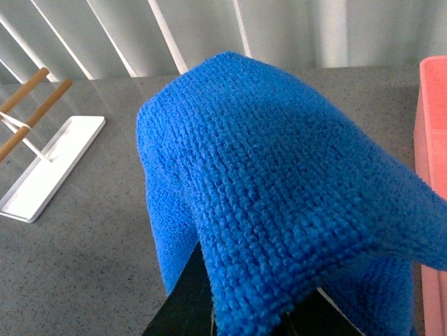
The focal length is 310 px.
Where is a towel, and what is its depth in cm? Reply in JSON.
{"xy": [276, 172], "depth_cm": 6.7}
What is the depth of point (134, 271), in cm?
39.4
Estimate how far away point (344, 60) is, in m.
0.521
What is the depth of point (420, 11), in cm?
45.2
